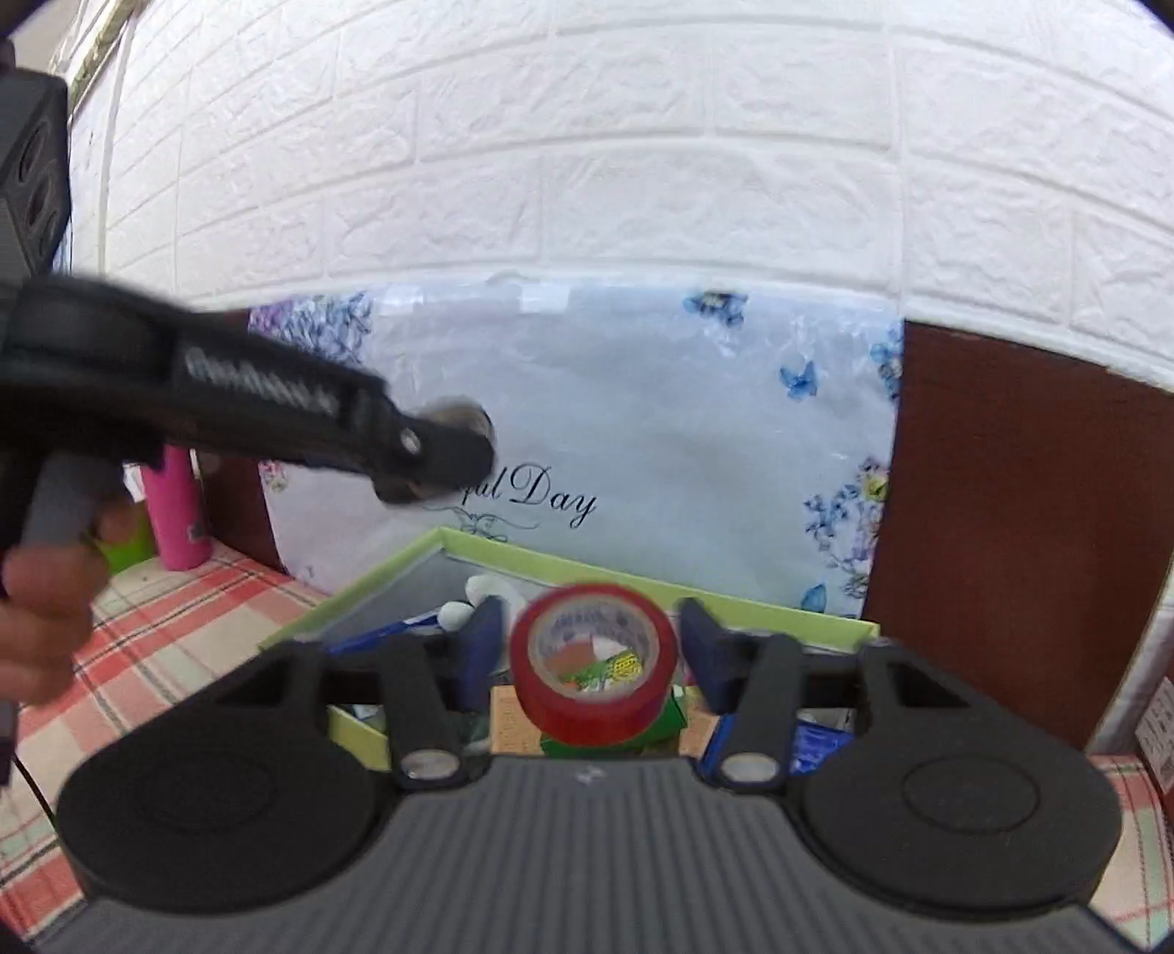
Hey, how wide's the red tape? Answer: I'd say 3.8 centimeters.
What's the camera depth reading for the red tape? Answer: I'd estimate 11.2 centimeters.
Estimate the distance between the camera and the green box at (360, 740). Answer: Somewhere near 18.3 centimeters.
